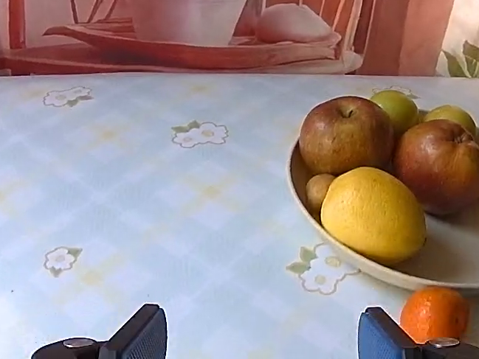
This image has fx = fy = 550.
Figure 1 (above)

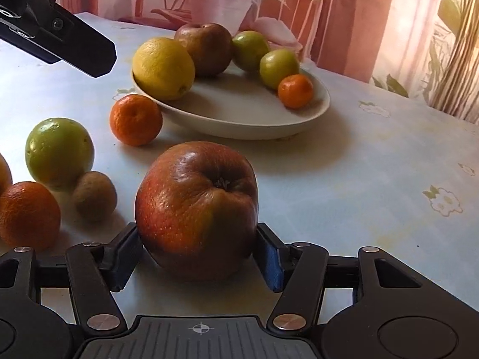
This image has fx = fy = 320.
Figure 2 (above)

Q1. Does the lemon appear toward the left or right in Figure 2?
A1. Left.

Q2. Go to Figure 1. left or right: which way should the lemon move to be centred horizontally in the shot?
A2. Left.

